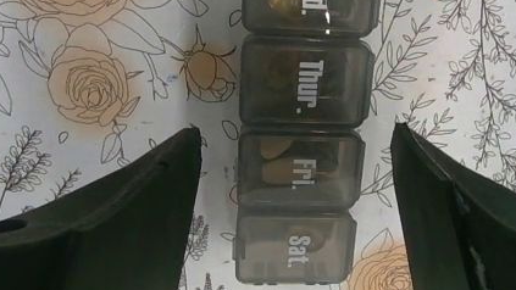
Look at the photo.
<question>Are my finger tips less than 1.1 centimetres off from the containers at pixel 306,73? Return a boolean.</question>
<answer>false</answer>
